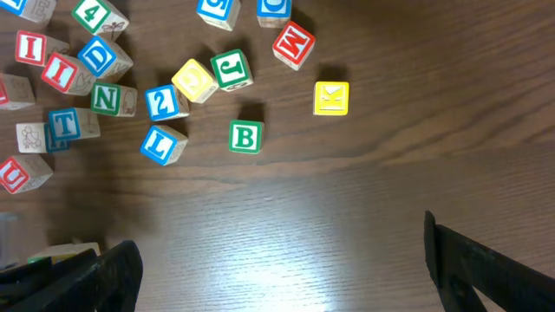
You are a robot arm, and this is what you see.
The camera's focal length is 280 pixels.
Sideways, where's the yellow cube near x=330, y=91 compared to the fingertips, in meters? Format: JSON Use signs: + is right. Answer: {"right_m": 0.050}
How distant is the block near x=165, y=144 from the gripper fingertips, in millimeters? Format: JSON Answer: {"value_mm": 215}
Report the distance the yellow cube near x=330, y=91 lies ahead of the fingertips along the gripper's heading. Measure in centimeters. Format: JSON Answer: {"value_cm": 19.0}
